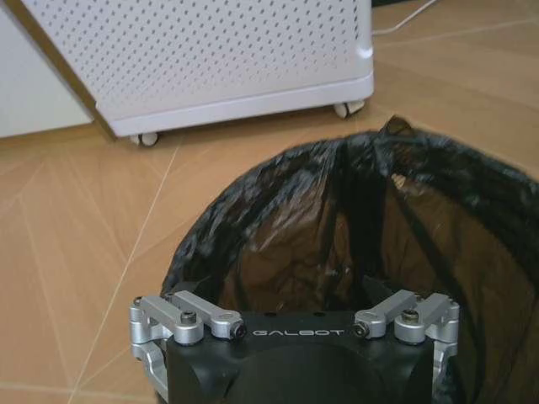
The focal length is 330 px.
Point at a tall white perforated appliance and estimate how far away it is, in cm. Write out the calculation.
Location: (162, 65)
Opposite edges: (72, 68), (372, 68)
Apparent span = 372 - 72 = 300 px
Physical span ≈ 58.5 cm
Depth = focal length · physical span / apparent span = 330 · 58.5 / 300 = 64.3 cm
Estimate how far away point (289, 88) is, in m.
0.640
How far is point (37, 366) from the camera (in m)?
0.495
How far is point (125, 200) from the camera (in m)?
0.685
